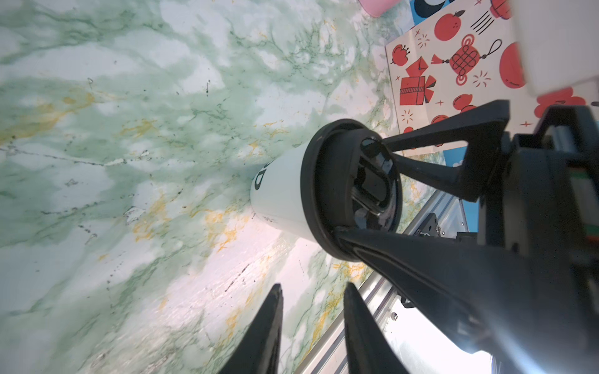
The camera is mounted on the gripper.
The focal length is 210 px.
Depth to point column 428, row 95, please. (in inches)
around 14.4in

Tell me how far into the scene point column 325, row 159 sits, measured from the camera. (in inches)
around 4.8in

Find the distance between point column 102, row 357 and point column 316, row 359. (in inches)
around 7.7in

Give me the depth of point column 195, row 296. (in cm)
around 16.9cm

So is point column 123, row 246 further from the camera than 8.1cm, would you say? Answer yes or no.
yes

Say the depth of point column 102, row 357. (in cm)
around 13.4cm

